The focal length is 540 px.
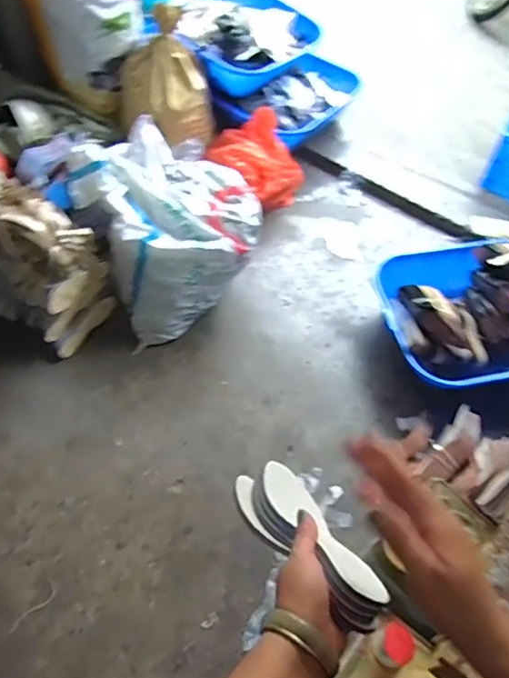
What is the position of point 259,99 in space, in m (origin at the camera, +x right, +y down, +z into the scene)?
(0.021, -1.019, 2.271)

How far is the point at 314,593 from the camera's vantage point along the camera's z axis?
45.5 centimetres

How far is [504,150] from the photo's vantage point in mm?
2041

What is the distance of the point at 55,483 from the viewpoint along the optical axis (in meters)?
1.50

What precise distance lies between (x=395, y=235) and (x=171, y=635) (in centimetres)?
159.0

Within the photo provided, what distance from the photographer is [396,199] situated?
2162 mm

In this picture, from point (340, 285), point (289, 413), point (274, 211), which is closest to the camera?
point (289, 413)

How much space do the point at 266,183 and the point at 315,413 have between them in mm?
891

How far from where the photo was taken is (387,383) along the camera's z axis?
165.8cm

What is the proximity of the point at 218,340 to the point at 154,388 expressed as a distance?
0.914 ft

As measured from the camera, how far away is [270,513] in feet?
1.86

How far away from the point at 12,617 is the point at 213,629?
473mm

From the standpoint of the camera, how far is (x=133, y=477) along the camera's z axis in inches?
59.23

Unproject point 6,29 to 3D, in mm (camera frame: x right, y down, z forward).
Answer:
(-989, -1236, 2140)

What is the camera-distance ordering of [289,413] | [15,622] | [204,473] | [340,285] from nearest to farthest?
[15,622]
[204,473]
[289,413]
[340,285]

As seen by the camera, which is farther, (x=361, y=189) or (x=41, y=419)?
(x=361, y=189)

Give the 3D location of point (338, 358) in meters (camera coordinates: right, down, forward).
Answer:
(0.277, 0.064, 1.771)

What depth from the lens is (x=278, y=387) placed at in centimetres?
173.1

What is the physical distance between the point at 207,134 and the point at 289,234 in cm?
51.0

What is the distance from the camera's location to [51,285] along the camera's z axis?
1.53m

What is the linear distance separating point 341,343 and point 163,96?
112.2cm

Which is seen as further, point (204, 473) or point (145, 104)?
point (145, 104)

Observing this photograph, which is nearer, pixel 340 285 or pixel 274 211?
pixel 340 285
